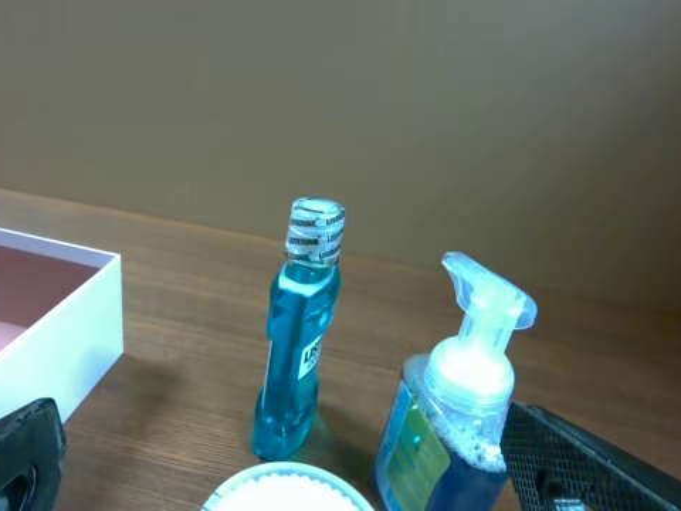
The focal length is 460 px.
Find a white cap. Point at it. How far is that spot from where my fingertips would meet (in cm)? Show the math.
Where the fingertips would meet: pixel (294, 423), depth ~ 9.5 cm
White cap: pixel (317, 213), depth ~ 25.3 cm
Forward = object depth - fingertip depth = 25.3 - 9.5 = 15.8 cm
Right of the fingertips ~ 1.2 cm
Down from the fingertips ~ -5.7 cm
Straight-line distance = sqrt(forward**2 + right**2 + down**2) = sqrt(15.8**2 + 1.2**2 + (-5.7)**2) = 16.8 cm
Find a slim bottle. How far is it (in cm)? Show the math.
Position in the image: (307, 281)
Edges: (268, 324), (322, 334)
Apparent size = sqrt((322 - 268)**2 + (334 - 324)**2) = 55 px
True size ~ 3.3 cm
Depth = focal length * true size / apparent size = 460 * 3.3 / 55 = 27.6 cm
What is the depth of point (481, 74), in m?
0.521
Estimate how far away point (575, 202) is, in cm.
56.9
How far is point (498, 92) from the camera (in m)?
0.527
